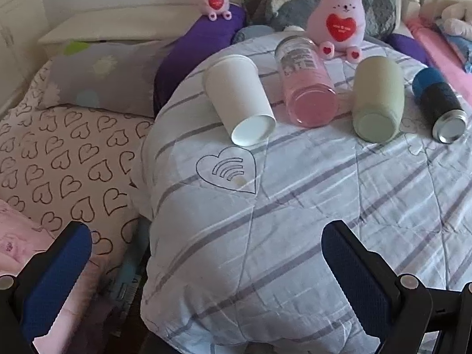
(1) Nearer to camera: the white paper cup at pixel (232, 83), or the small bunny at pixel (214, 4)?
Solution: Looks like the white paper cup.
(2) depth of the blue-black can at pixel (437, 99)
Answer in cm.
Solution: I'd say 28 cm.
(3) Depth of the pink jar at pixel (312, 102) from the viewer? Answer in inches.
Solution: 12 in.
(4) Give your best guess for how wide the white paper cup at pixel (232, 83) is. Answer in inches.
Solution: It measures about 2 in.
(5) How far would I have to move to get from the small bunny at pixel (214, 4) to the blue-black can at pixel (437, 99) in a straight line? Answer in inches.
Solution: Straight line: 32 in.
